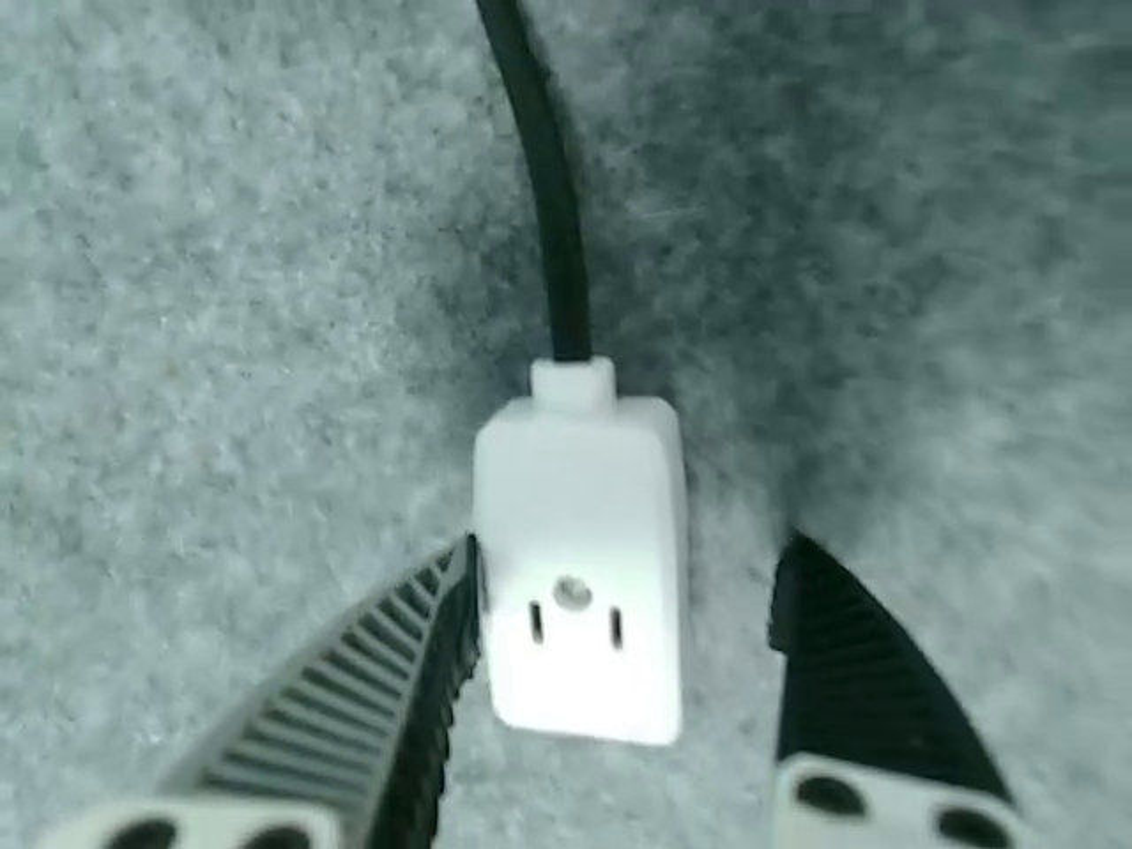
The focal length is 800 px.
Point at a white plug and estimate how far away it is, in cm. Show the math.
Position in the image: (579, 522)
Edges: (581, 363), (581, 734)
Size in pixels = 734 − 363 = 371 px
Physical size ≈ 5.9 cm
Distance from the camera = focal length × physical size ÷ size in pixels = 800 × 5.9 ÷ 371 = 12.7 cm
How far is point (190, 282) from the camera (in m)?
0.153
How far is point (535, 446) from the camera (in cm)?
12.6
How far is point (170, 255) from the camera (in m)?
0.152
